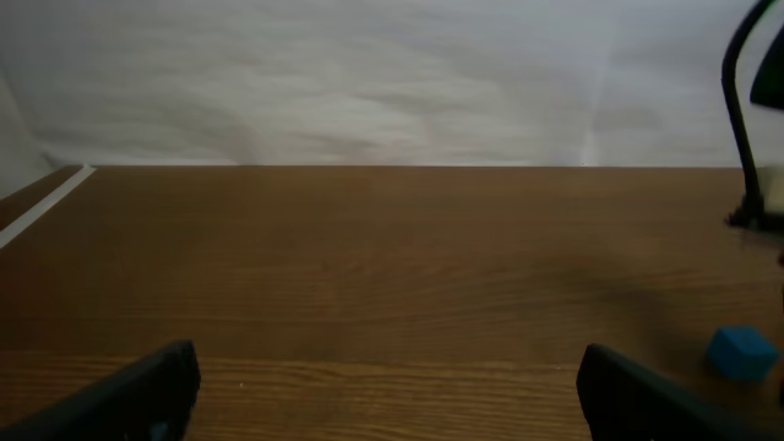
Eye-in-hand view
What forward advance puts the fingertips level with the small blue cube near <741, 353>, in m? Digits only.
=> 0.152
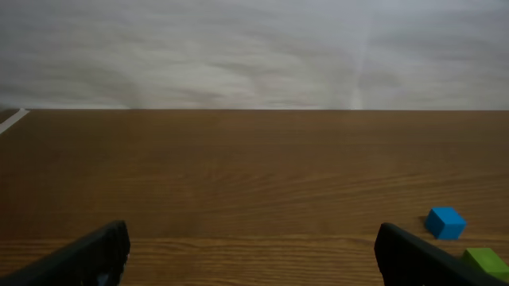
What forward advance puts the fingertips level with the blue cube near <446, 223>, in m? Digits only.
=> 0.165
